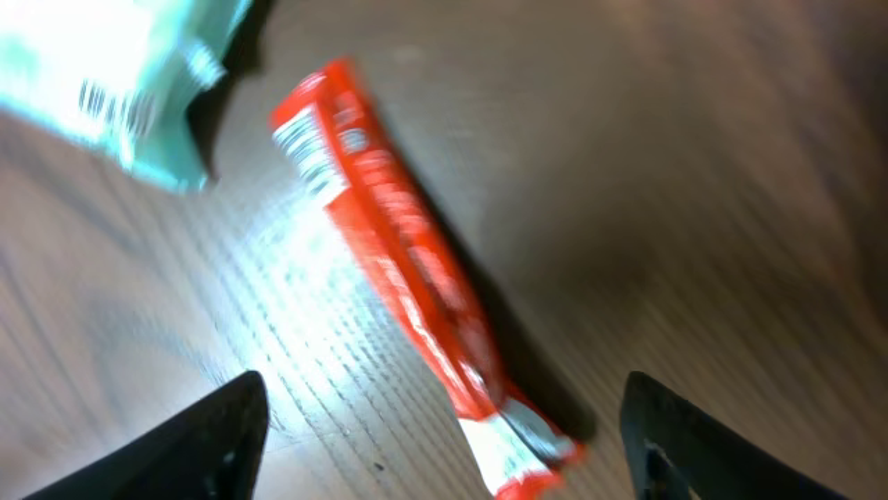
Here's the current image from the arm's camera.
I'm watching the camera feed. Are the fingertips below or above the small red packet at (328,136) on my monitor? below
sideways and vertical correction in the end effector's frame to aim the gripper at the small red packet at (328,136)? left by 0.04 m and up by 0.04 m
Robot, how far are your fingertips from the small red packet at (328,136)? 0.09 m
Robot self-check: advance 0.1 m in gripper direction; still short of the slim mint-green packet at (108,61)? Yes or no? no
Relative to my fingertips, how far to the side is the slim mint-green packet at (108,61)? left by 0.10 m
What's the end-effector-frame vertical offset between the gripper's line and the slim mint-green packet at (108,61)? up by 0.07 m
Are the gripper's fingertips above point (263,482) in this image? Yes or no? yes
